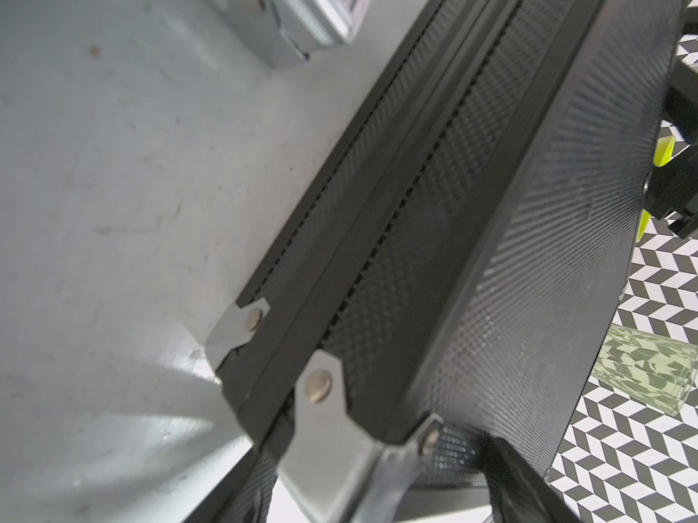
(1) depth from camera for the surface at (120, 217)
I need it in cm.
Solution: 6.2
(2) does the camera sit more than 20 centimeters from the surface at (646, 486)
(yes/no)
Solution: yes
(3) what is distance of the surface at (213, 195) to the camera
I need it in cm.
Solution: 7.4
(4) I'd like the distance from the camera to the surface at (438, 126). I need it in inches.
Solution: 2.8
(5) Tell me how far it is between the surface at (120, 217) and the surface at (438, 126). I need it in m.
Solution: 0.074
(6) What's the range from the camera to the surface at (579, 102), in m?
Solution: 0.069
